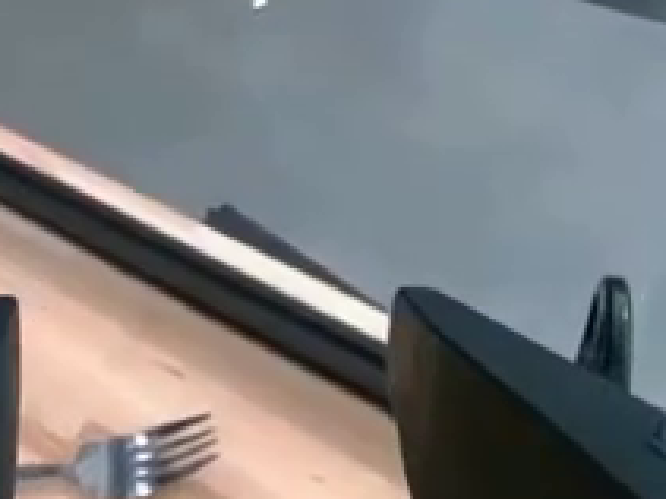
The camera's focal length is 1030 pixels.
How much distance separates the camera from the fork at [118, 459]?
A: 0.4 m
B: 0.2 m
A
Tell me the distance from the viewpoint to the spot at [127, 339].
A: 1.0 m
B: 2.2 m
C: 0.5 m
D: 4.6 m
C
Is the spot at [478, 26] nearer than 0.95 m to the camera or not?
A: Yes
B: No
B
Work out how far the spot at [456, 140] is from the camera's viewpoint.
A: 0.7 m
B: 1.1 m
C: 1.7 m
C
